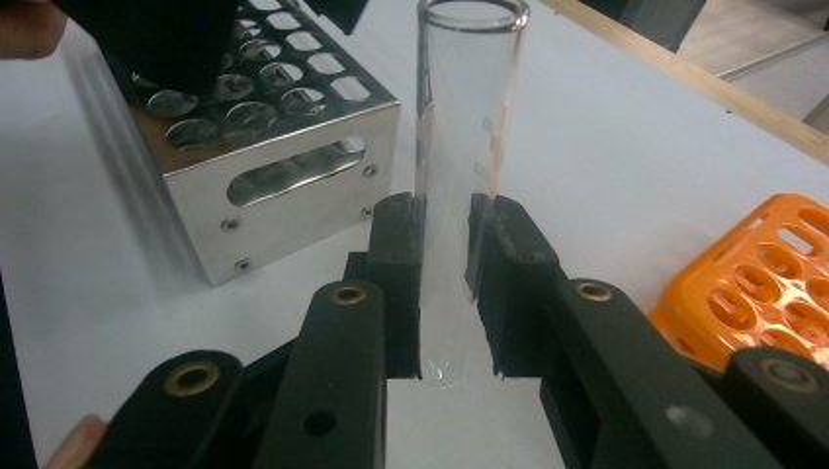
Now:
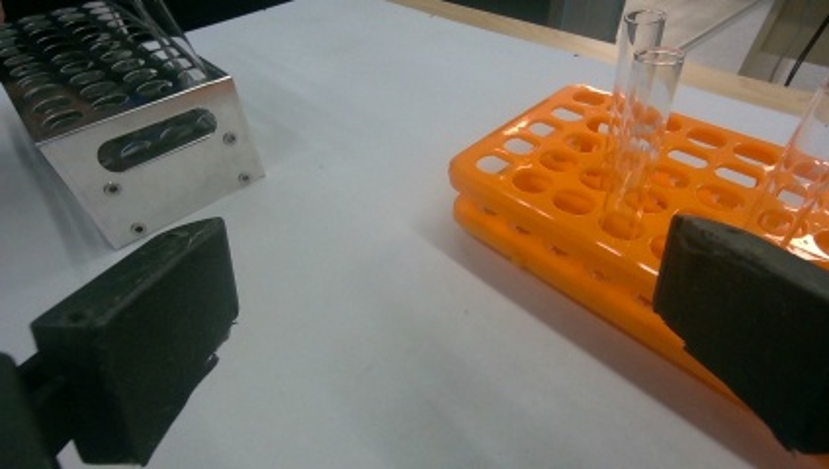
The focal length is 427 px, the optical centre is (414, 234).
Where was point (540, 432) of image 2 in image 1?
out of view
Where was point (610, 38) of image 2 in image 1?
[674, 44]
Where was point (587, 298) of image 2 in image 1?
out of view
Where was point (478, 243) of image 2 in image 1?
hidden
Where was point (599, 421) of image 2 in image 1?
out of view
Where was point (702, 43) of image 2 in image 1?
[762, 70]
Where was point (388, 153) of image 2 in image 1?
[530, 208]
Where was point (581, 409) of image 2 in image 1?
out of view
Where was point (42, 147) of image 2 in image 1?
[168, 178]
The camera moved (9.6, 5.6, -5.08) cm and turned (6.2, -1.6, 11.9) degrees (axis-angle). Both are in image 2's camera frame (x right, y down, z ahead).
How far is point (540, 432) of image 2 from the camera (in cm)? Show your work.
Same point in image 1: out of view, so can't triangulate
Estimated depth ≈ 16.5 cm
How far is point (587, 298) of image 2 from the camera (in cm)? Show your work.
Same point in image 1: out of view, so can't triangulate
Estimated depth ≈ 19.0 cm
